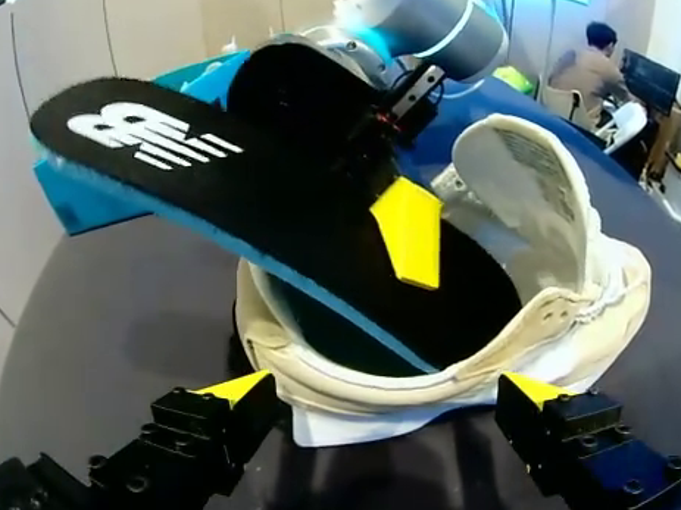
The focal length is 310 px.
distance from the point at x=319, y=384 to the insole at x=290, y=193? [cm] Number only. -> 7.2
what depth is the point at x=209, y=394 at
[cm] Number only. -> 8.2
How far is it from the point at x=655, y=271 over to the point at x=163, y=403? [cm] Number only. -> 40.8
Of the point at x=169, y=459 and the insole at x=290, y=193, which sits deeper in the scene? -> insole at x=290, y=193
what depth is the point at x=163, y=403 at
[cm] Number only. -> 7.1
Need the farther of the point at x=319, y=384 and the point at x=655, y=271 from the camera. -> point at x=655, y=271
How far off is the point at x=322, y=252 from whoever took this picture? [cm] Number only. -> 9.8
